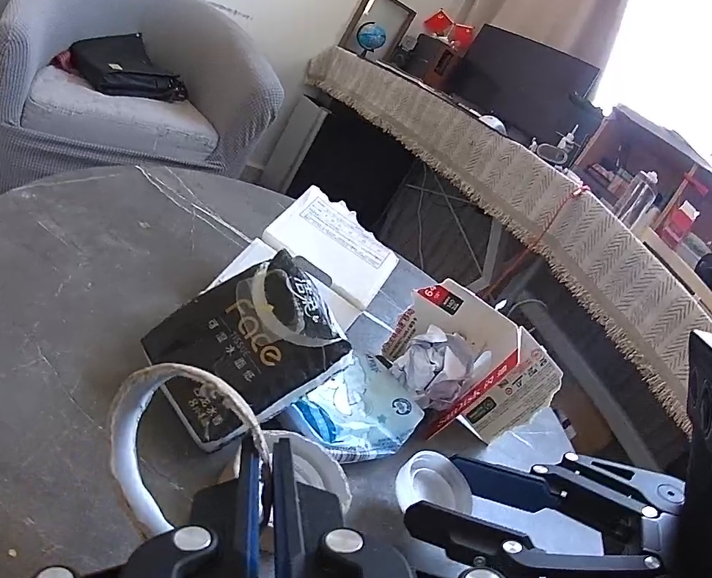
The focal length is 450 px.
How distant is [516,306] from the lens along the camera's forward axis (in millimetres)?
1242

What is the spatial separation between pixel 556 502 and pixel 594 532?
166 mm

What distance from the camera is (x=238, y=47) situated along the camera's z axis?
42.33 inches

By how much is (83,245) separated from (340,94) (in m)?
1.456

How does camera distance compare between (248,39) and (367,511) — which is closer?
(367,511)

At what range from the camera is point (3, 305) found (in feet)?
0.523

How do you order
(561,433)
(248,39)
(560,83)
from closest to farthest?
(561,433) < (248,39) < (560,83)

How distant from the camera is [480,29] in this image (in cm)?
161.0

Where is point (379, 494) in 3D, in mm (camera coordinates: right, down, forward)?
(14, 98, 202)

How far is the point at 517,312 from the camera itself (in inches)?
48.83

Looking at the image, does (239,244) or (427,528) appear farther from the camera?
(239,244)

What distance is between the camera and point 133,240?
253 millimetres

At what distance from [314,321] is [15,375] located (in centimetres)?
12.6

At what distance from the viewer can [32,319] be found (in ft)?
0.540

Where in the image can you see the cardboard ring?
(152, 438)

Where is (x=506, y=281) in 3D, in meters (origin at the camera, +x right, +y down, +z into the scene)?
(0.447, -0.029, 1.284)

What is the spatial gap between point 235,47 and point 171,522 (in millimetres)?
1224

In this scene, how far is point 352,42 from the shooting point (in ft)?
5.219
